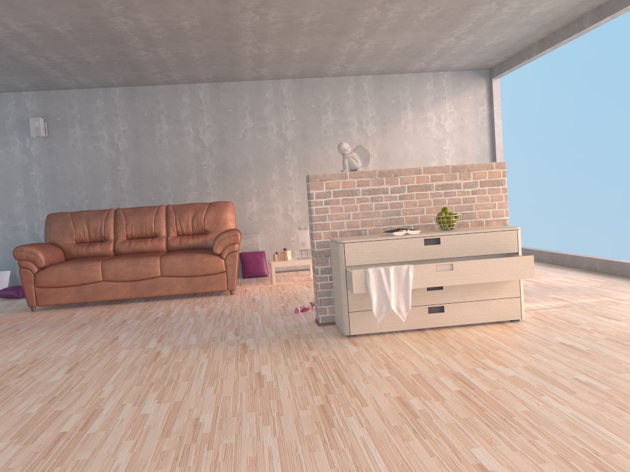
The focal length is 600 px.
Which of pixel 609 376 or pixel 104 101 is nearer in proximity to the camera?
pixel 609 376

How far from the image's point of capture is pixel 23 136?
7.38 m

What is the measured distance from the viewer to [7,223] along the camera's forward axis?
24.3 ft

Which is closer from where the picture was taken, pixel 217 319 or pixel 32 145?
pixel 217 319

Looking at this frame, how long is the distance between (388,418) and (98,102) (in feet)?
20.9

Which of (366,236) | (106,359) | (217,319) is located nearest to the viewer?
(106,359)

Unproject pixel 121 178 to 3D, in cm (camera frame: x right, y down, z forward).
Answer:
(-242, -72, 753)

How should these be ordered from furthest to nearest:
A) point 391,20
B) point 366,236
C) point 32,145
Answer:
point 32,145
point 391,20
point 366,236

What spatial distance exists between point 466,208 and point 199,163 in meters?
4.27

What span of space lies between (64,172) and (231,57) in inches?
106

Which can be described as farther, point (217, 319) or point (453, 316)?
point (217, 319)

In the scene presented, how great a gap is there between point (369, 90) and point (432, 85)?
2.78 feet

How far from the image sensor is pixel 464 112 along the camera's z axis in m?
7.99

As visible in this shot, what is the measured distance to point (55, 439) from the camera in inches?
92.1

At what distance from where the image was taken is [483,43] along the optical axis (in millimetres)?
6575

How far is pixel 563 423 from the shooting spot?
2.16 metres

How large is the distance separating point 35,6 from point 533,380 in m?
4.28

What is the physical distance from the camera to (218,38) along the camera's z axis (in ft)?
18.7

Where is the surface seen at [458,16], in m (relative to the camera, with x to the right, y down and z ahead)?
(1.31, -2.01, 5.53)

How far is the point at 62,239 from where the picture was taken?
6469mm

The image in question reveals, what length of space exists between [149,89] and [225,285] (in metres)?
3.02

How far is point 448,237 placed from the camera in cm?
380

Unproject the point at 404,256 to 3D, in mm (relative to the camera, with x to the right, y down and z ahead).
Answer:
(558, 125, 3768)
